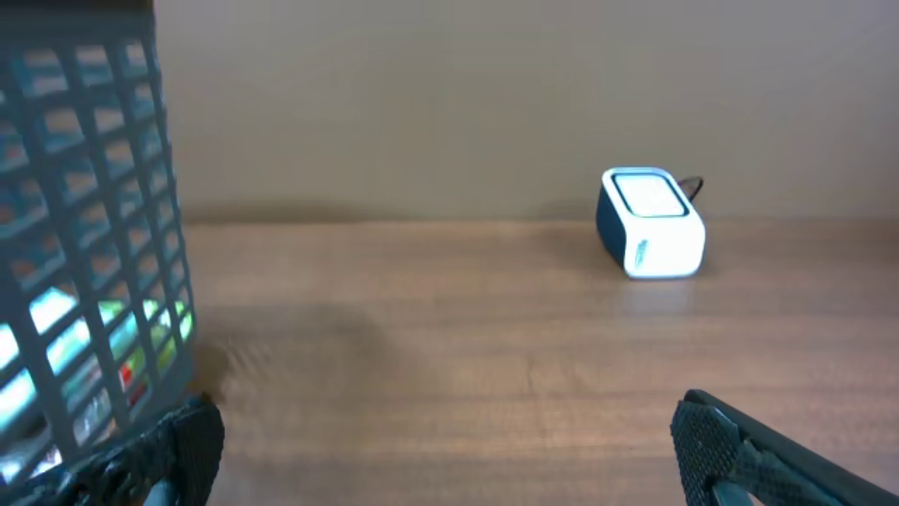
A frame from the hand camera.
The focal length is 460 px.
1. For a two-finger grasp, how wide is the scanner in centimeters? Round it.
12 centimetres
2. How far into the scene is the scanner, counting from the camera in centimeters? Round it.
48 centimetres
